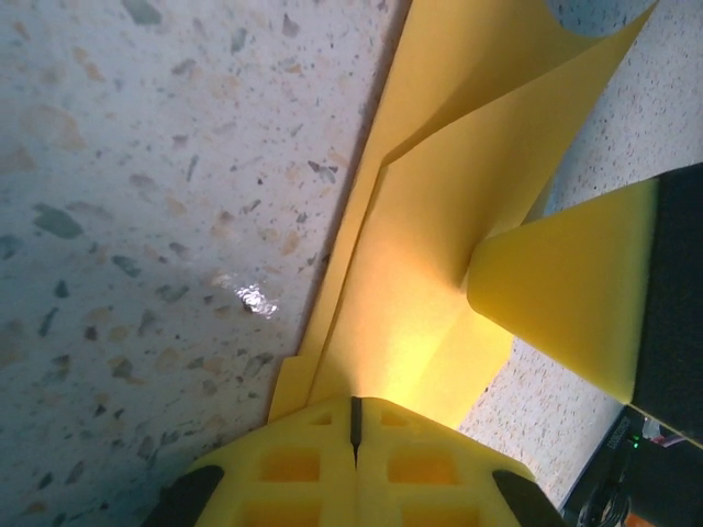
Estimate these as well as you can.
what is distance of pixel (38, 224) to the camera 4.8 cm
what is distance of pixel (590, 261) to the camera 7.1 cm
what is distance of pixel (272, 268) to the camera 7.2 cm
